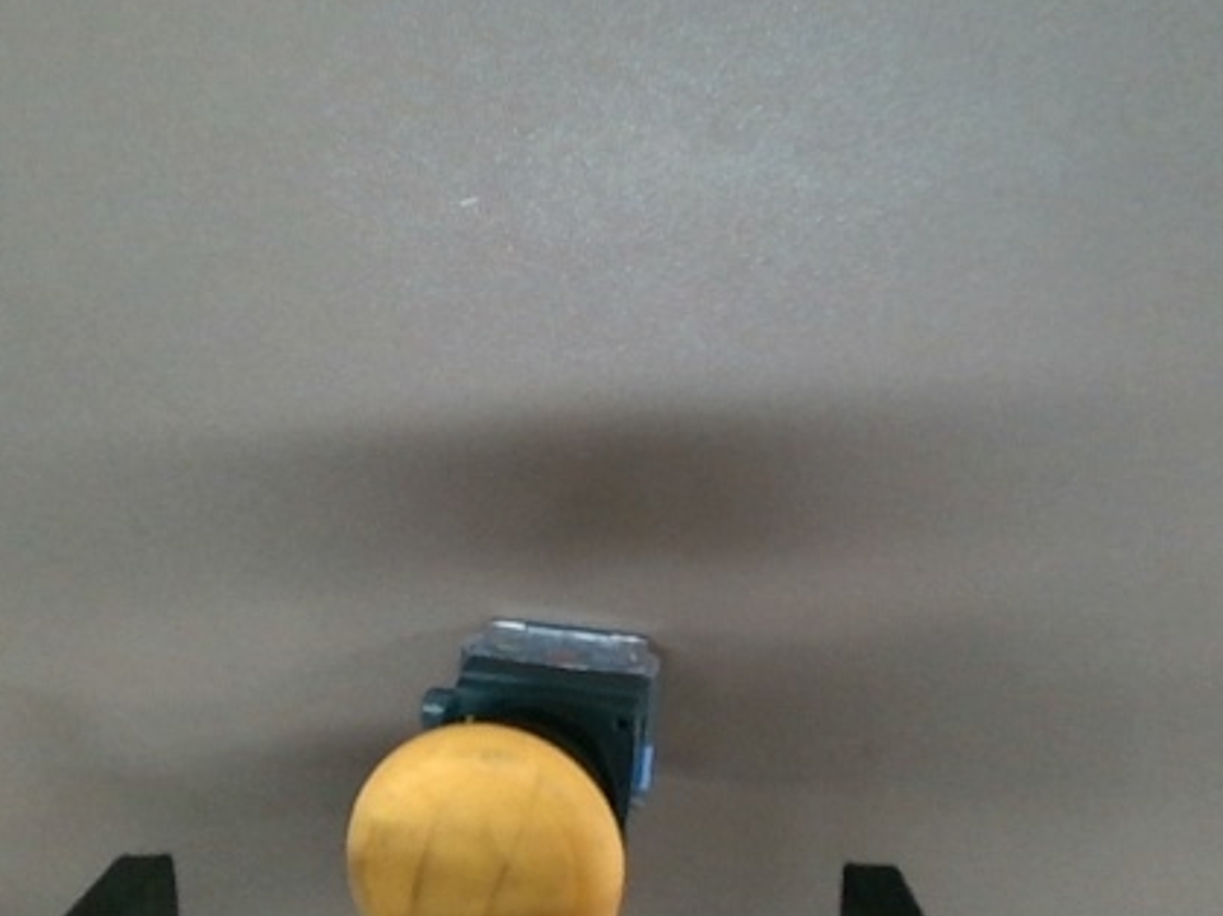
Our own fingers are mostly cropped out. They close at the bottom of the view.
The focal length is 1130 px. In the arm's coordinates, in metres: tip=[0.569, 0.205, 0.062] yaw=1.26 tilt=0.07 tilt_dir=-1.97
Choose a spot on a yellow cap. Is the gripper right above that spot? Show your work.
Yellow cap: pixel (485, 856)
Where the gripper would land: (519, 893)
Error right in the picture ≈ -0.003 m
Error up in the picture ≈ 0.012 m
Picture right, in the arm's axes = (cos(yaw), sin(yaw)) = (cos(1.26), sin(1.26)) = (0.306, 0.952)
Picture up, in the arm's axes = (-sin(yaw), cos(yaw)) = (-0.952, 0.306)
Move = error right · picture right + error up · picture up = -0.003 · (0.306, 0.952) + 0.012 · (-0.952, 0.306) = (-0.012, 0.001) m
New position = tip + move = (0.569, 0.205) + (-0.012, 0.001) = (0.557, 0.206) m
Length of the move = √((-0.012)² + 0.001²) = 0.012 m
Lined up (within 0.02 m)? 0.012 < 0.02, so yes
